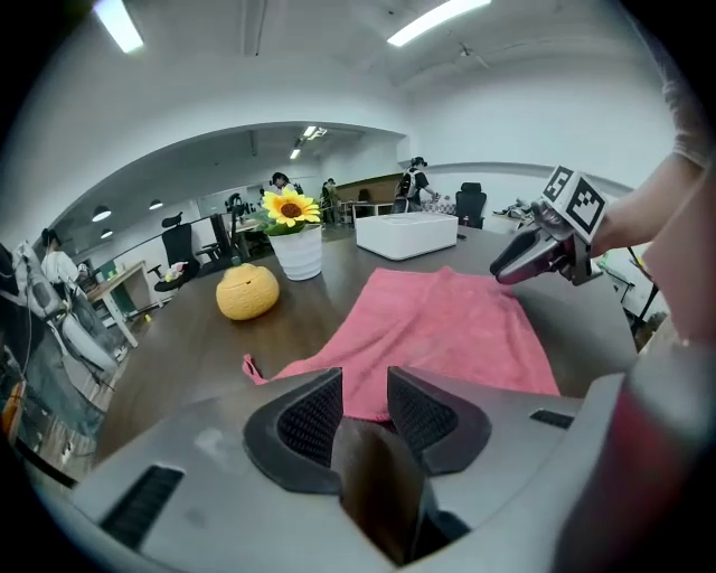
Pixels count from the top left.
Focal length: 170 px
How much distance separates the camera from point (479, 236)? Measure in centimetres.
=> ~57.1 centimetres
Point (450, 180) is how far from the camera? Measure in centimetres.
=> ~250.1 centimetres
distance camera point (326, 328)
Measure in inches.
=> ~8.2 inches
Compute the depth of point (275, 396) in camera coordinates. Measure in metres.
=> ~0.068 metres
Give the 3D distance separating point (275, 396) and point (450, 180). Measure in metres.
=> ~3.483 metres
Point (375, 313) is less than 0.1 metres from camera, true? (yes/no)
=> no
